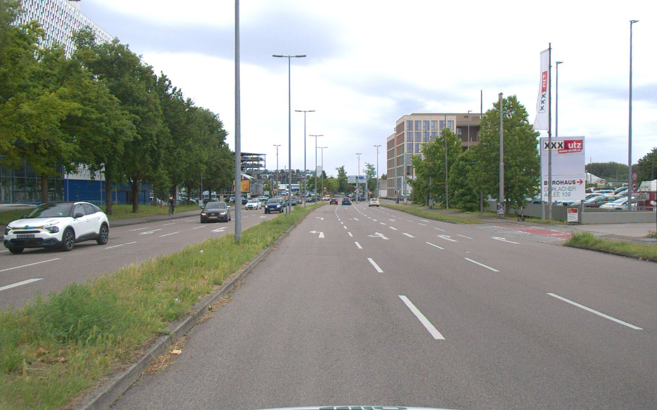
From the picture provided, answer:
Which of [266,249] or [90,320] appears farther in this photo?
[266,249]

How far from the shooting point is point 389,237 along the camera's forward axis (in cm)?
2415

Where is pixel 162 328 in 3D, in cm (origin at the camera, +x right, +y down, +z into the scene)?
(-182, 128, 585)

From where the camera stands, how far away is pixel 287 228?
26303 mm

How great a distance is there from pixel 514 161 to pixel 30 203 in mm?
45785

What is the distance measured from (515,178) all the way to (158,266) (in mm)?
40575

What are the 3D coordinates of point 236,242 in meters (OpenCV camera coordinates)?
(-2.89, 1.14, 16.34)

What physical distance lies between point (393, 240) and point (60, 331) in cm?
1784

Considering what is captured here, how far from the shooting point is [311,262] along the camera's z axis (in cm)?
1389

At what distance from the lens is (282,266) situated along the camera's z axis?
42.3 ft

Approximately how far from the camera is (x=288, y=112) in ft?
142

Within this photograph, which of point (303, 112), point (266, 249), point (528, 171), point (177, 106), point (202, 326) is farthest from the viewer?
point (303, 112)

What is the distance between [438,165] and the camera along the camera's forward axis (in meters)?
71.8

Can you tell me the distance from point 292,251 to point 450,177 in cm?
4666

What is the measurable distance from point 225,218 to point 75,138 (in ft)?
43.6

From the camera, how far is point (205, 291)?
8211 mm

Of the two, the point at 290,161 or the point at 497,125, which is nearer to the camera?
the point at 290,161

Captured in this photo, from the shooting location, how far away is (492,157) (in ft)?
155

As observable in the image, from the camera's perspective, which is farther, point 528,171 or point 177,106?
point 177,106

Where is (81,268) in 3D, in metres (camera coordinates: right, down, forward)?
(-5.52, 1.39, 12.09)

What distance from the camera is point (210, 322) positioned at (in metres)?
6.95

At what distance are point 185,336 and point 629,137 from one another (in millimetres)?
40972

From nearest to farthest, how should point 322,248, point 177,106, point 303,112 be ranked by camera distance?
point 322,248 < point 177,106 < point 303,112
